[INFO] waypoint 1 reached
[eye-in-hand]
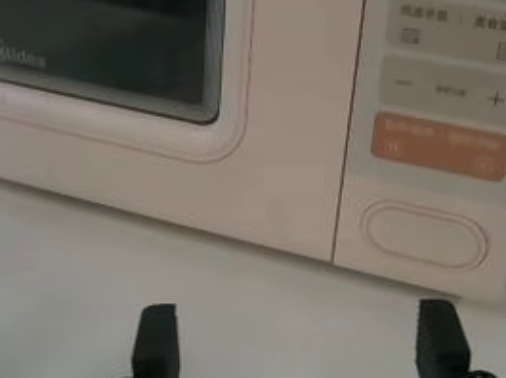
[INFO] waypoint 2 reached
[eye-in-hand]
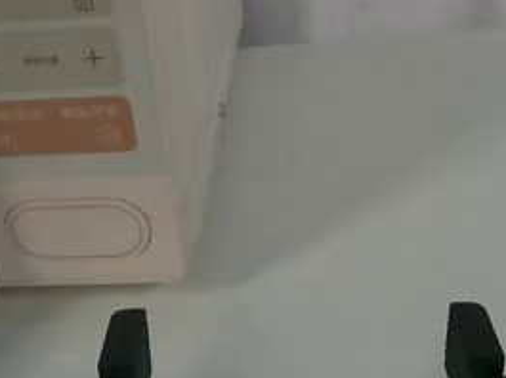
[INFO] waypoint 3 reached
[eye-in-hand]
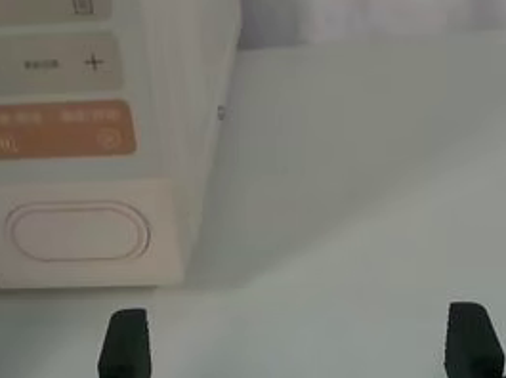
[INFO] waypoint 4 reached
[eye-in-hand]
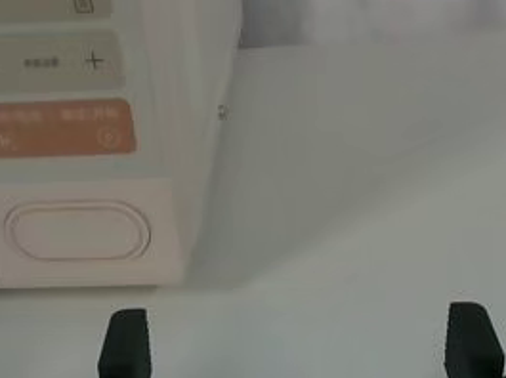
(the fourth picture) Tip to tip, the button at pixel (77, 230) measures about 2 inches.
